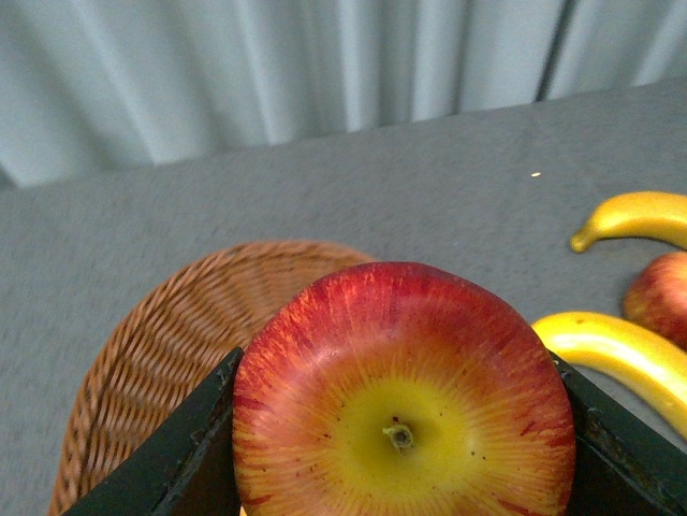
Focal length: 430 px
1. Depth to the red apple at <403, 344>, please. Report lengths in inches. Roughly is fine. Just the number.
3
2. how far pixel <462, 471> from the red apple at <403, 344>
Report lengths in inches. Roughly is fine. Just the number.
1
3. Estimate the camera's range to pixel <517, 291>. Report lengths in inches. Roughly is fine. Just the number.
14
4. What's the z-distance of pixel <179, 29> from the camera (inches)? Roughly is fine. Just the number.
17
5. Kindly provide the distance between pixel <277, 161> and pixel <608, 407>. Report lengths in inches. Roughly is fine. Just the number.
18
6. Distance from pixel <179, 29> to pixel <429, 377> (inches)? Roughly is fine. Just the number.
18
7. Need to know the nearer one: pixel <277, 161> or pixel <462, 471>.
pixel <462, 471>
